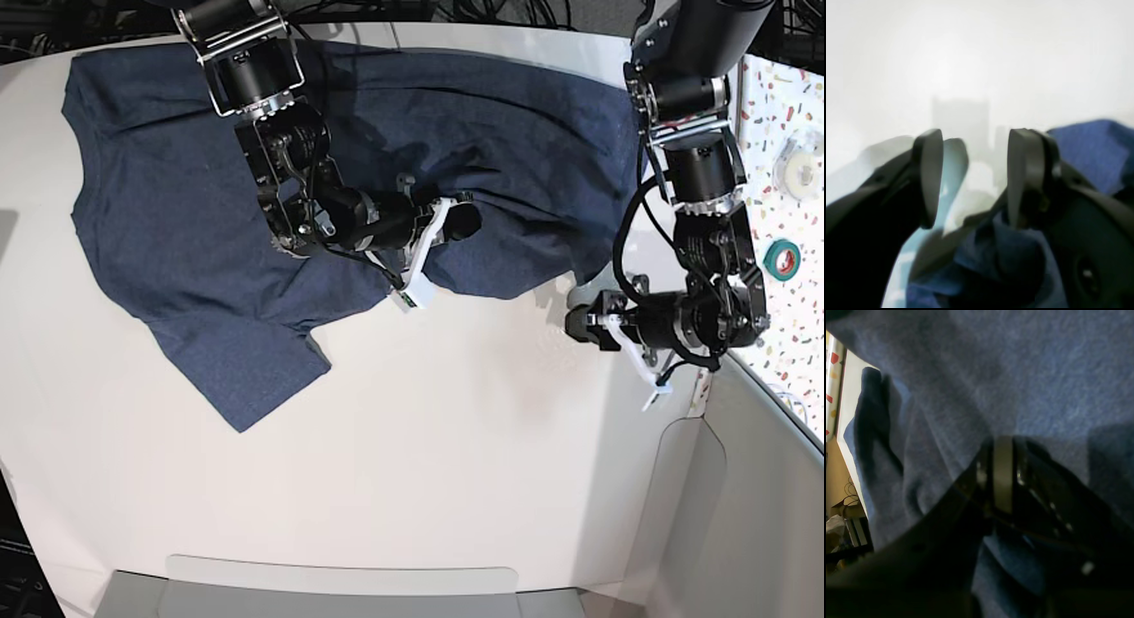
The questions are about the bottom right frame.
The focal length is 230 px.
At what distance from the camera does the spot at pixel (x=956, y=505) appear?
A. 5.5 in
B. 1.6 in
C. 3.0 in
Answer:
C.
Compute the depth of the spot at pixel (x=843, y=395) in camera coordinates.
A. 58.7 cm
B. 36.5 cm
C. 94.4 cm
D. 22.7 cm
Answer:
B.
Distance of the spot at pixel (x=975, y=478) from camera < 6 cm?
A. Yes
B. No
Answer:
B.
